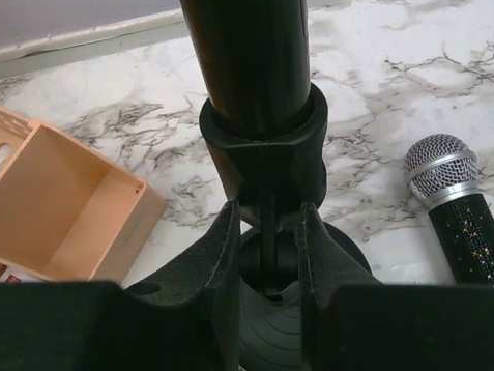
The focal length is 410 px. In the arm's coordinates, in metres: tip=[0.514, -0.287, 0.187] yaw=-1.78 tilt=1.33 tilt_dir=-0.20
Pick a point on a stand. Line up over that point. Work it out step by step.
Stand: pixel (264, 147)
Where the gripper would land: (274, 211)
Gap right in the image ≈ 0.000 m
Gap up in the image ≈ 0.008 m
Image right, in the arm's axes = (cos(yaw), sin(yaw)) = (cos(-1.78), sin(-1.78)) = (-0.208, -0.978)
Image up, in the arm's axes = (-sin(yaw), cos(yaw)) = (0.978, -0.208)
Move = gap right · image right + gap up · image up = 0.000 · (-0.208, -0.978) + 0.008 · (0.978, -0.208) = (0.008, -0.002) m
Goal = tip + move = (0.514, -0.287) + (0.008, -0.002) = (0.522, -0.289) m
Distance to move = √(0.008² + (-0.002)²) = 0.008 m
Lined up before the move (within 0.02 m)? 0.008 < 0.02, so yes
